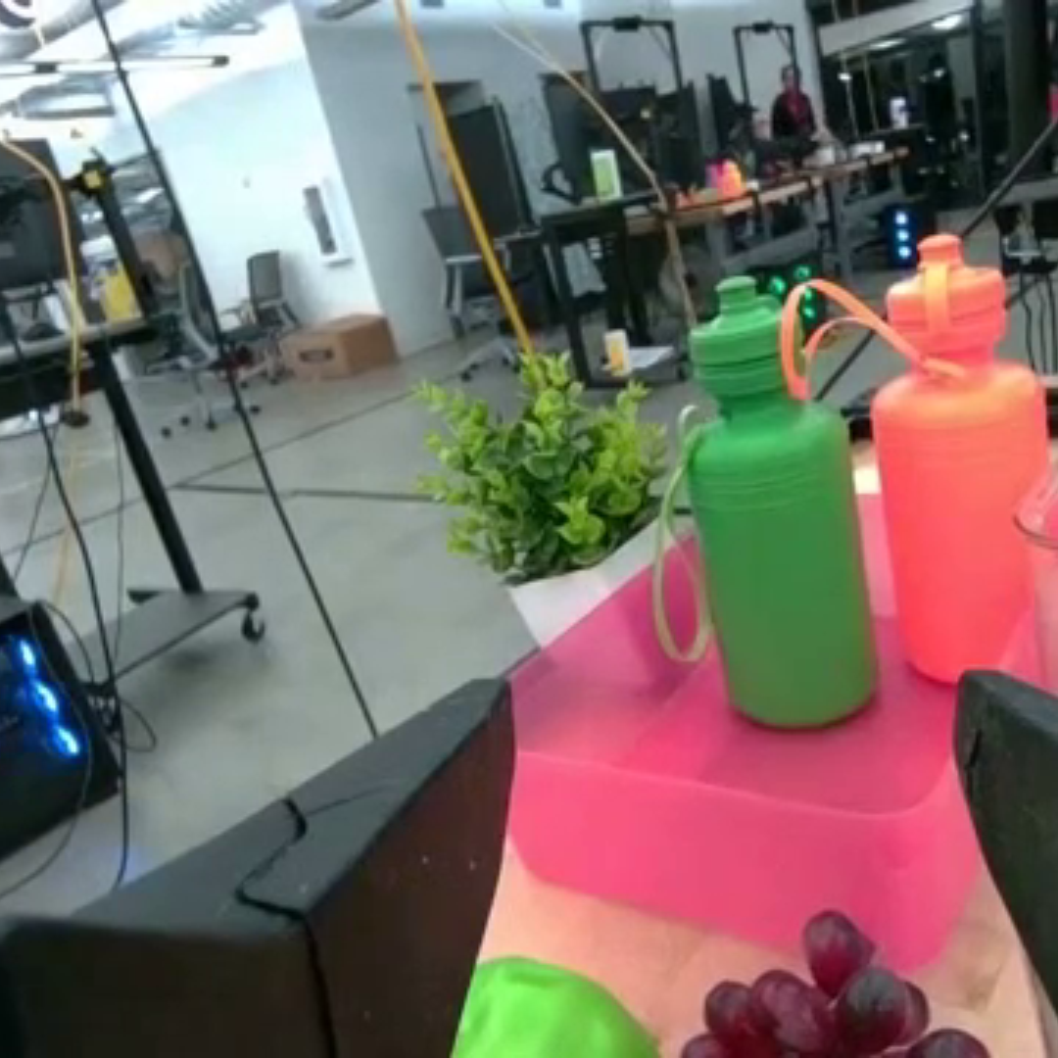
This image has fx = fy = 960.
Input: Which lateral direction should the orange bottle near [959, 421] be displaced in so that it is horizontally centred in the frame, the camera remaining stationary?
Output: left
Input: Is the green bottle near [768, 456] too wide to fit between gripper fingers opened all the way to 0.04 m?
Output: Yes.
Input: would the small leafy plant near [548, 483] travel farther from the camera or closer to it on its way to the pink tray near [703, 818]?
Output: closer
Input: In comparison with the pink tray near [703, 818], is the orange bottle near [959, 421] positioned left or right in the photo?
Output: right
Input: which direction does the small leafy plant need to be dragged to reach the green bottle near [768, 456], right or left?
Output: right
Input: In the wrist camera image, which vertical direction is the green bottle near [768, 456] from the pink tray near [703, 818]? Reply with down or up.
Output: up
